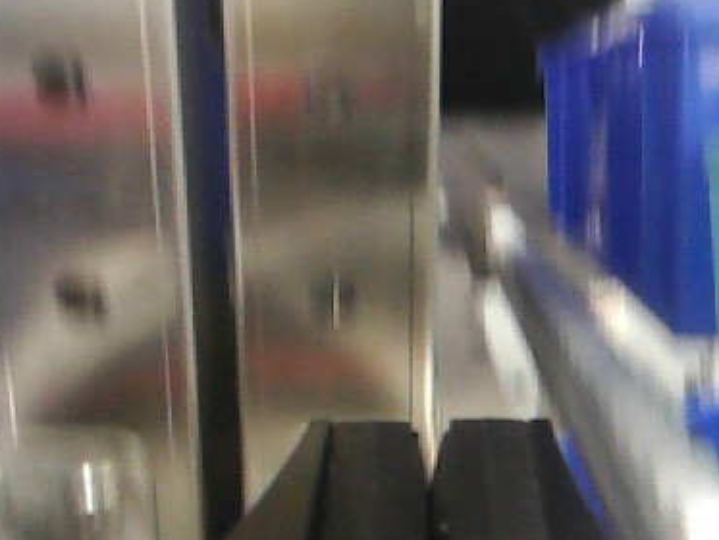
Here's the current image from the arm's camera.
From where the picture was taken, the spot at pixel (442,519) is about 4 in away.
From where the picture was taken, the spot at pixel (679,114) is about 18 in away.
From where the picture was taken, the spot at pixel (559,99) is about 29 in away.
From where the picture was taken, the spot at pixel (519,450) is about 4 in away.
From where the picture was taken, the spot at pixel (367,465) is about 4 in away.
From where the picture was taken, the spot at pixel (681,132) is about 18 in away.
